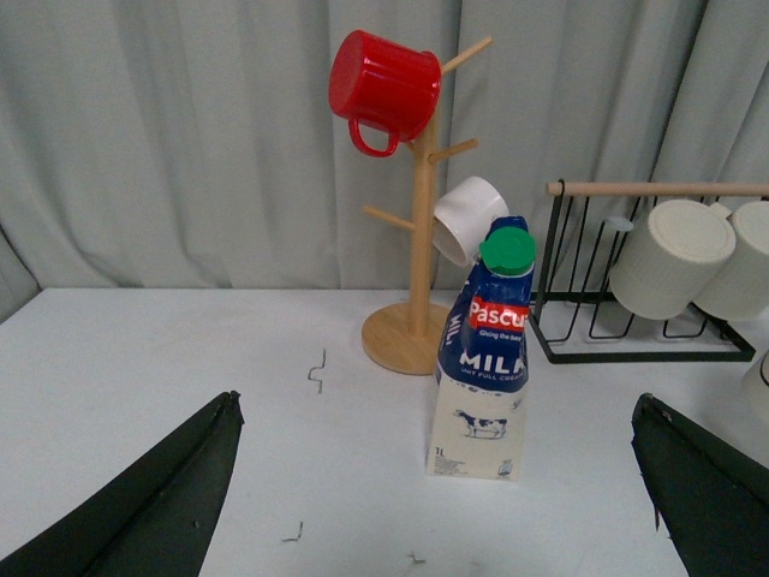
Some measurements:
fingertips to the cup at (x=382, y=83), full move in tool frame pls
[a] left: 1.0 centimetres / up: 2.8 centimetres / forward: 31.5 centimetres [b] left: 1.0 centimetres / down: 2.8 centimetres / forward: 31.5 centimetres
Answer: a
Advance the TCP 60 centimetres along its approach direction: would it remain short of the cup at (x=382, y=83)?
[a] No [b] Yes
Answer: a
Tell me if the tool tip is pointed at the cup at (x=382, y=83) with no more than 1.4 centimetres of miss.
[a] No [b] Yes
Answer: a
